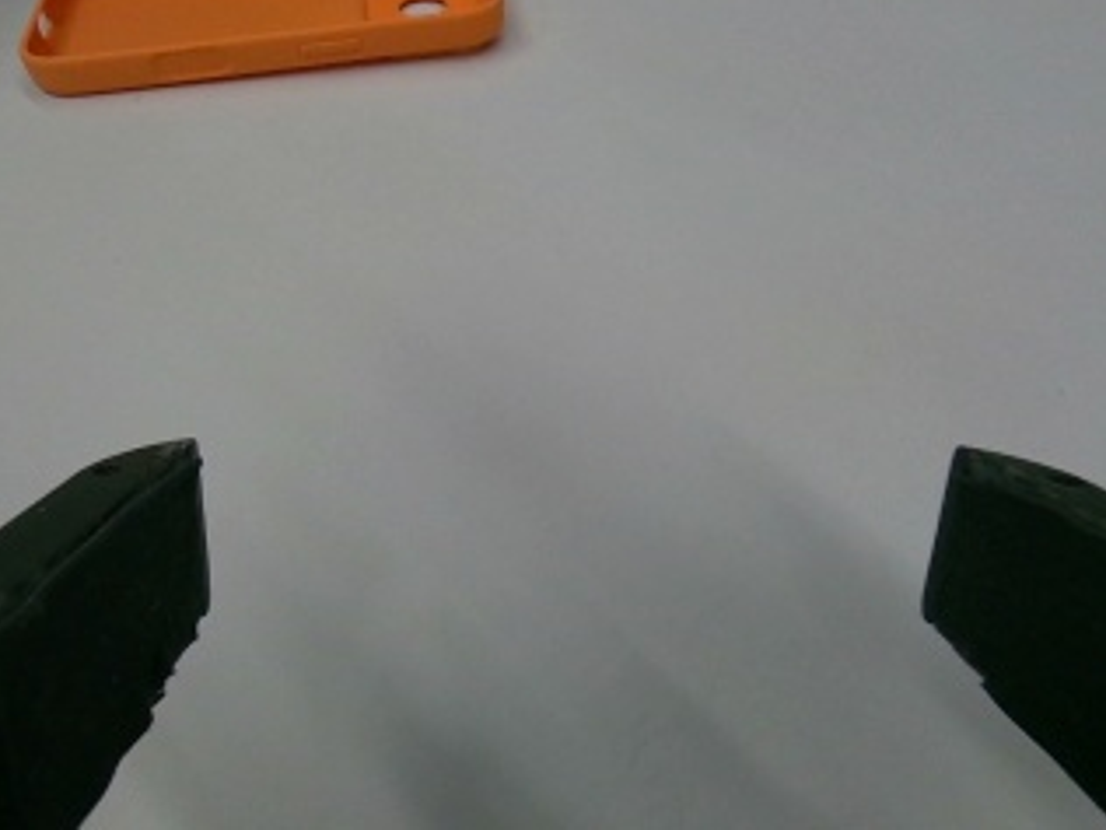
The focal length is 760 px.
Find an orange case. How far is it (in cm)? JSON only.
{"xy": [257, 36], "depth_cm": 23.5}
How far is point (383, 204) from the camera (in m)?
0.206
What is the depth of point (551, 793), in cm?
12.1
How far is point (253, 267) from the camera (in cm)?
19.3
